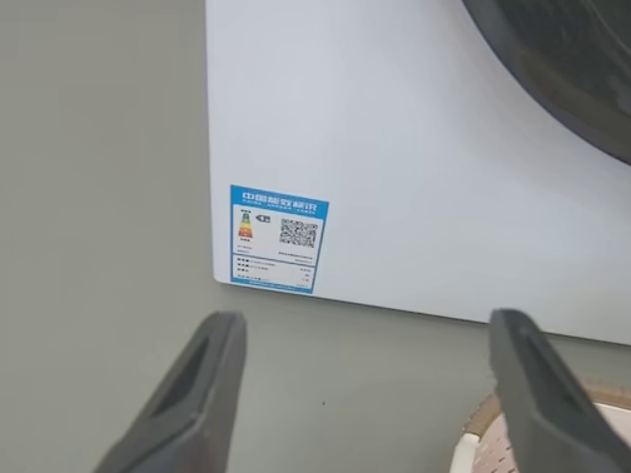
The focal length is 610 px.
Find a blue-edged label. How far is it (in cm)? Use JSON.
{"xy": [278, 239], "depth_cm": 43.2}
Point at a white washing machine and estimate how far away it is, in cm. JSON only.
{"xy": [456, 120], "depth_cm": 33.8}
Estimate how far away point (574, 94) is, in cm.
29.3
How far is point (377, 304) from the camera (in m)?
0.49
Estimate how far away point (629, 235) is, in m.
0.40
